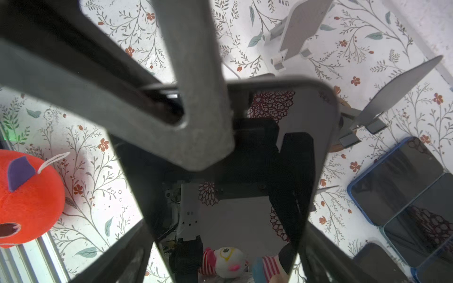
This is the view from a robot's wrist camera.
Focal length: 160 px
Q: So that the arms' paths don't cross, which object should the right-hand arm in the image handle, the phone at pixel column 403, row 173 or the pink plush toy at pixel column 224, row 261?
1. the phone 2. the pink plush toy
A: 1
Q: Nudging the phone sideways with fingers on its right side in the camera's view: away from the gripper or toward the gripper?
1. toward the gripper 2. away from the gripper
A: 1
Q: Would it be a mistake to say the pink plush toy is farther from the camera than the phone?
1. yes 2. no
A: 1
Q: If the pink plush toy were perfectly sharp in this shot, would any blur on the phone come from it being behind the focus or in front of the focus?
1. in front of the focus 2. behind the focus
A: 2
